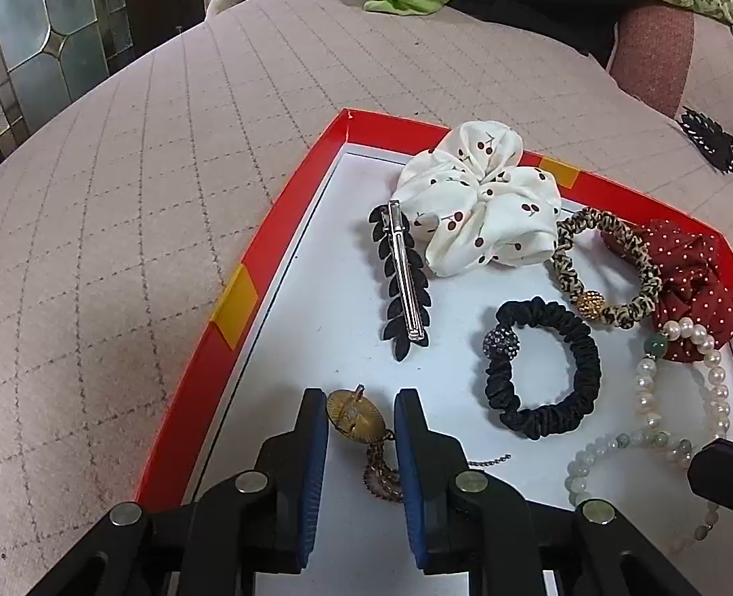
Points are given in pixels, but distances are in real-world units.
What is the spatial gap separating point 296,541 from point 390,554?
5.5 cm

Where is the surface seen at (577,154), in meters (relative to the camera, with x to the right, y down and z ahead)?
(0.166, -0.112, 0.284)

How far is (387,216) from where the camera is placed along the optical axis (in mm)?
170

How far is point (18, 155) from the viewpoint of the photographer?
0.791ft

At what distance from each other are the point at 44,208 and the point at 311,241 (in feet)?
0.570

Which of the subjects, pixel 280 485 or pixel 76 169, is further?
pixel 76 169

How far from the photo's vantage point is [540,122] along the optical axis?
0.309 metres

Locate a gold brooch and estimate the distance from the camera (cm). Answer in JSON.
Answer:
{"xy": [355, 416], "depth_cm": 12.5}

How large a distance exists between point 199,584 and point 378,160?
0.714 ft

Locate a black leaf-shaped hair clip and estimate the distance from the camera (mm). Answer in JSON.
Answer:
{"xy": [403, 282], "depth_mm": 159}

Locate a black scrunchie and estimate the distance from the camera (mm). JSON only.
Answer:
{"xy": [540, 366], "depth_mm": 153}

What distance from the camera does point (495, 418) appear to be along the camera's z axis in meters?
0.139

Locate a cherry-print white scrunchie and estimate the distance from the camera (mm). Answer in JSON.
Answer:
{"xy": [484, 199], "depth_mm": 161}

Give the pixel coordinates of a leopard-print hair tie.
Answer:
[609, 264]

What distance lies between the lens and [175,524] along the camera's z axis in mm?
70

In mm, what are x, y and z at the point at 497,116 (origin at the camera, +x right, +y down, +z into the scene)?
(106, -145, 301)

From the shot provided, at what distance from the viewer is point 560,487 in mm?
125

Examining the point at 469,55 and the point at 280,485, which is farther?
the point at 469,55

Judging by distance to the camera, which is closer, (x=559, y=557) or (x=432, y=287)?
(x=559, y=557)

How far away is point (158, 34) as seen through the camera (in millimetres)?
682

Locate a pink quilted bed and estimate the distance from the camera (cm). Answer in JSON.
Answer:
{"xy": [60, 247], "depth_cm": 17.5}

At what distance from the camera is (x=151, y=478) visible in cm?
9.4
